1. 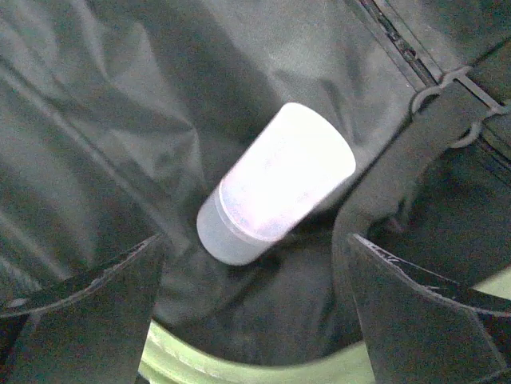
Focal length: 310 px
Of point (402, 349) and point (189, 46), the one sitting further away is point (189, 46).
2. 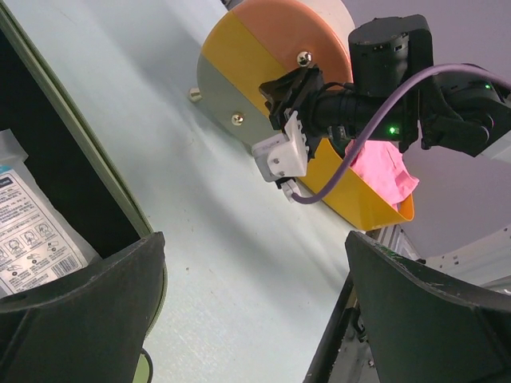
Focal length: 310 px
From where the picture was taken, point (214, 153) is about 53.4 cm away.
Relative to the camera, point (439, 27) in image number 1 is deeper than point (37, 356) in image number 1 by 9.7 cm.
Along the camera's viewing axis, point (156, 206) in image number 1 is 21.2 cm out.
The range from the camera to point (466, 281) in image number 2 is 49.5 cm.
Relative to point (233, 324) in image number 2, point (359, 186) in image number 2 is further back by 19.1 cm.
